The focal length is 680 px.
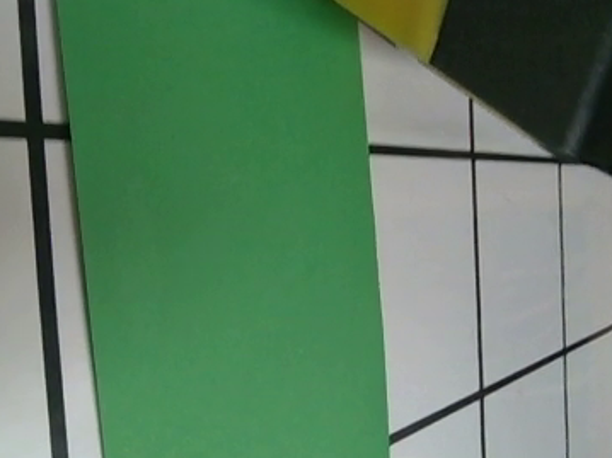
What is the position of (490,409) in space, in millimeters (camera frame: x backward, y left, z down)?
(-299, -79, 78)

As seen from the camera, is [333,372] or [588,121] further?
[333,372]

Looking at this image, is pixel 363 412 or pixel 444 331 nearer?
pixel 363 412

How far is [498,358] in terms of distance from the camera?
306 millimetres

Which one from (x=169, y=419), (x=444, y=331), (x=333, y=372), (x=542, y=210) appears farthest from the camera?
(x=542, y=210)

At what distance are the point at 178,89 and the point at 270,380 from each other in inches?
3.27

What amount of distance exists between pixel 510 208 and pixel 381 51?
11.7 centimetres

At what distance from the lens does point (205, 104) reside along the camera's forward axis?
0.172 m

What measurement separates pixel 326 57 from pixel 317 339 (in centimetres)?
8.7

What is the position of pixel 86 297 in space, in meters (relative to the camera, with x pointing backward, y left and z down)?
(-0.142, 0.048, 0.015)

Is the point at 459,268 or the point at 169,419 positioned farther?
the point at 459,268

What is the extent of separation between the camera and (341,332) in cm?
21.5

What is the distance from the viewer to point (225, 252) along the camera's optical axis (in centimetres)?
17.6

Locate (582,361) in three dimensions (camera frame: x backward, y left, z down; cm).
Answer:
(-39.2, -15.3, 7.5)

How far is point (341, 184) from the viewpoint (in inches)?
8.55

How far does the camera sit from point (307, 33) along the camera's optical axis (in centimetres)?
20.6

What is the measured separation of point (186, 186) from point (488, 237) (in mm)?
172

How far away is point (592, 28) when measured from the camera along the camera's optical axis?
0.137m

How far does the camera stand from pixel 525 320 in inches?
13.02

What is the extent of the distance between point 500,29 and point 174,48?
7.4 centimetres

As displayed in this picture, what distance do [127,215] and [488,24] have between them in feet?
0.284

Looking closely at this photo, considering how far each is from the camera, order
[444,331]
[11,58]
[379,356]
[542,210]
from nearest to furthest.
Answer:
[11,58] < [379,356] < [444,331] < [542,210]

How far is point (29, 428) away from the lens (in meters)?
0.130
